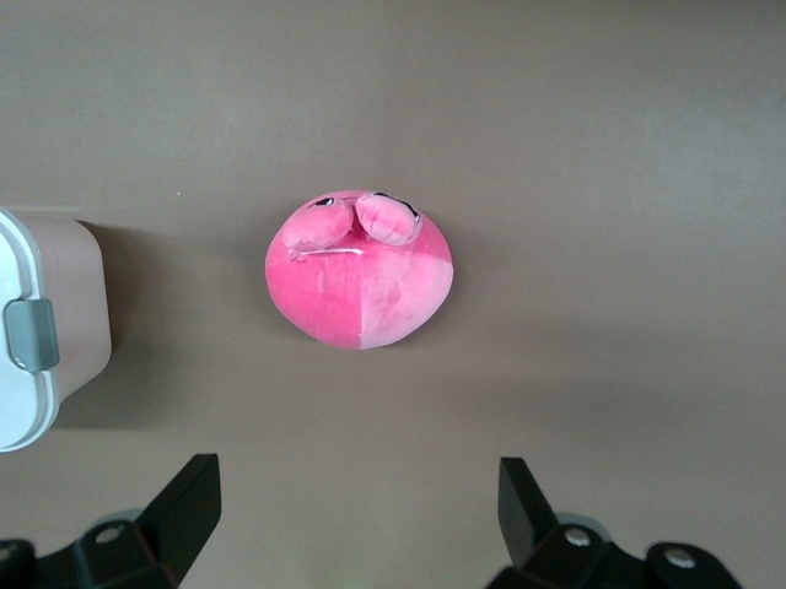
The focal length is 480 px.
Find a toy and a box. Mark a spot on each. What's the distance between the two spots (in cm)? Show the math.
Toy: at (359, 282), depth ≈ 40.5 cm
Box: at (49, 333), depth ≈ 41.4 cm
Difference in the image plane ≈ 27.7 cm
Depth difference = 41.4 - 40.5 = 0.9 cm
Distance = √(difference in the image plane² + depth difference²) = √(27.7² + 0.9²) = 27.7 cm
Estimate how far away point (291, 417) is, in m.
0.59
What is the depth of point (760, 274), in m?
0.54
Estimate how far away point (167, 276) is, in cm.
56.0
